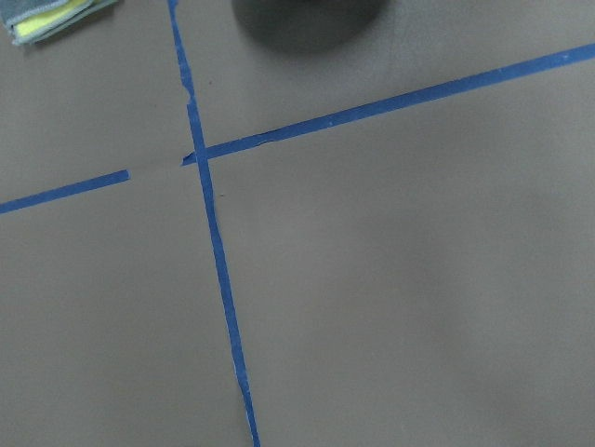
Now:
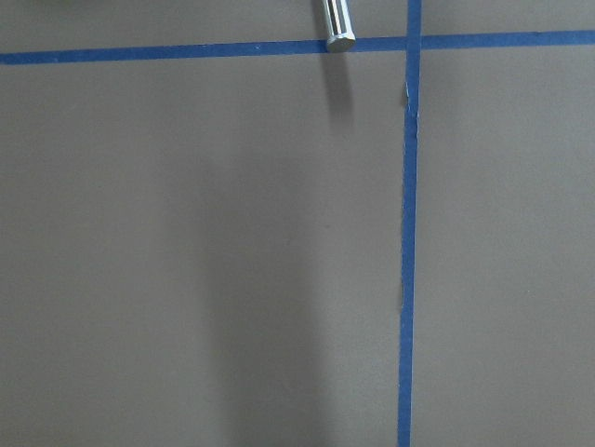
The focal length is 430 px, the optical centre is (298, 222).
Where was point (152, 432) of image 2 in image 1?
out of view
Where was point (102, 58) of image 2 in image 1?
[381, 110]
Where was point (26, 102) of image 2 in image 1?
[303, 174]
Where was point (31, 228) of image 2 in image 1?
[330, 304]
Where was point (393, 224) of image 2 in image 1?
out of view
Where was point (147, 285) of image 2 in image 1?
[480, 344]
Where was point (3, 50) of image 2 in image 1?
[269, 127]
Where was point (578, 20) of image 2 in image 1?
out of view
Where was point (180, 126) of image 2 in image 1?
[486, 160]
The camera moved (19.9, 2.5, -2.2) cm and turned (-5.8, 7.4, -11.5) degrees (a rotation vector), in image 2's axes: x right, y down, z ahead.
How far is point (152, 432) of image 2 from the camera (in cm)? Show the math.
Match in image 1: out of view, so can't triangulate
Depth ≈ 36.6 cm
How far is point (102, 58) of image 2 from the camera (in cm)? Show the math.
Match in image 1: (381, 110)
Lens distortion: small
Without the rotation = (381, 110) rotated by (5.8, -7.4, 11.5) degrees = (352, 79)
Shift in x = 352 - 102 = 250 px
Pixels from centre = 352 - 298 = 54 px
Depth = (focal length × move right - pixels from centre × move ahead) / shift = (430 × 19.9 - 54 × (-2.2)) / 250 = (8557 - (-118.8)) / 250 = 8675.8 / 250 = 34.7 cm
